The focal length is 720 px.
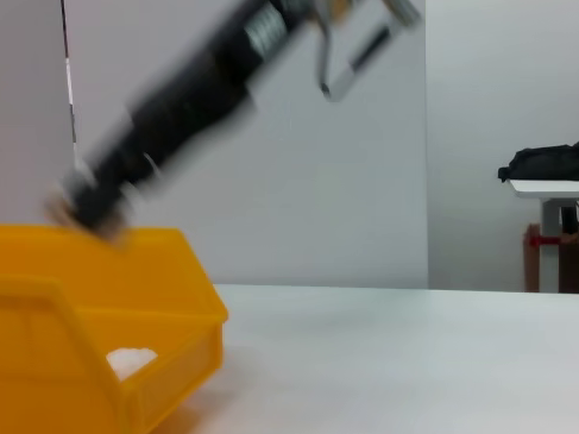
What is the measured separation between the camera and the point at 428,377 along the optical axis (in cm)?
54.8

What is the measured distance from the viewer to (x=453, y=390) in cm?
52.5

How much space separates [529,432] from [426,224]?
1.185 feet

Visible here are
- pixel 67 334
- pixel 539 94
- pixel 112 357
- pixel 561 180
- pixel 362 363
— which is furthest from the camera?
pixel 539 94

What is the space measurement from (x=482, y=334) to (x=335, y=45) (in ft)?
1.12

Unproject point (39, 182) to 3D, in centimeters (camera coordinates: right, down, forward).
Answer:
(-27.0, -3.7, 78.4)

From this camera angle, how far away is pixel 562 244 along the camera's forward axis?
228.0 cm

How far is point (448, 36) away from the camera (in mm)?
2601

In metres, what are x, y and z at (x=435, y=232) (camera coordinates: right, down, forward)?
(0.552, 0.058, 2.744)

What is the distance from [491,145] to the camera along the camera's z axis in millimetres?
2650

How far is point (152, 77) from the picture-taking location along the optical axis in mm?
825

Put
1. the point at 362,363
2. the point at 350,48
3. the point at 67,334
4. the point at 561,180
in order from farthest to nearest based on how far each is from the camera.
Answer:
the point at 561,180 → the point at 350,48 → the point at 362,363 → the point at 67,334

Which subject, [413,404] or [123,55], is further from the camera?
[123,55]

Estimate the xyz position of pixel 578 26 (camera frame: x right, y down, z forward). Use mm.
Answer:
(1001, -661, 2529)

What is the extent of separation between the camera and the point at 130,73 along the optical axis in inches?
32.62

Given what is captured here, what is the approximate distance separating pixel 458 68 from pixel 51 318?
95.15 inches

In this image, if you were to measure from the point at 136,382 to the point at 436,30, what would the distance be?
2413mm

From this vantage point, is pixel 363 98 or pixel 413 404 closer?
pixel 413 404

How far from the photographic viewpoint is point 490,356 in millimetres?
587

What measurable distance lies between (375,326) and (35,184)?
1.277 feet

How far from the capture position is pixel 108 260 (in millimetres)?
525

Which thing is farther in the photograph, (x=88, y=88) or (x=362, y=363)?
(x=88, y=88)

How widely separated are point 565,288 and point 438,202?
587 mm
